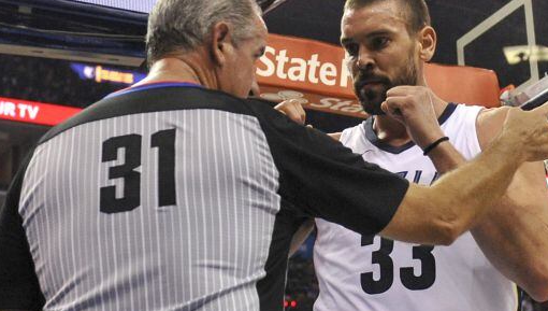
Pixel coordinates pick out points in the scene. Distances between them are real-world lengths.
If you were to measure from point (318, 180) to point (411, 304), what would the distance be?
3.03 ft

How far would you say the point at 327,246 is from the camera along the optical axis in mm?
2976

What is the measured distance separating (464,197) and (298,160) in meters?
0.37

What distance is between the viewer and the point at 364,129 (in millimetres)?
3272

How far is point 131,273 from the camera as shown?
1812 mm

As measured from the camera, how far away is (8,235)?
211 cm

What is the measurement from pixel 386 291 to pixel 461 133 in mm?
564

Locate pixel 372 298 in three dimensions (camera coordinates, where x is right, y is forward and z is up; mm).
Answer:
(292, 2793, -424)

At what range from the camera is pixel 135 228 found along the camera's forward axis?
183cm

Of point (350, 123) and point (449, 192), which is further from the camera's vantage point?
point (350, 123)

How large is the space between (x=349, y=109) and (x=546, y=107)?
389cm

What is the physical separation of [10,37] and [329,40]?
15744mm

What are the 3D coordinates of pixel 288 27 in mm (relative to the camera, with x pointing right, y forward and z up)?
(298, 19532, 2635)

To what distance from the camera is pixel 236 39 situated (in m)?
2.09

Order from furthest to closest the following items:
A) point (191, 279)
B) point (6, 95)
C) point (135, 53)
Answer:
point (6, 95)
point (135, 53)
point (191, 279)

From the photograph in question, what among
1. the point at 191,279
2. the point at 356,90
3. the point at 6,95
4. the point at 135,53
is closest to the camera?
the point at 191,279

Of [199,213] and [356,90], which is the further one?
[356,90]

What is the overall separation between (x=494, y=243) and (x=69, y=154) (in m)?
1.21

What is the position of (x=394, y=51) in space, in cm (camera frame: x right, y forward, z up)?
(40, 312, 34)

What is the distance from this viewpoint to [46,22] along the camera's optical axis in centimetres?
462

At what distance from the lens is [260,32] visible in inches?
83.9

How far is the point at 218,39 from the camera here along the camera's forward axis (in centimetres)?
208

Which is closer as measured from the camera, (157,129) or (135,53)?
(157,129)
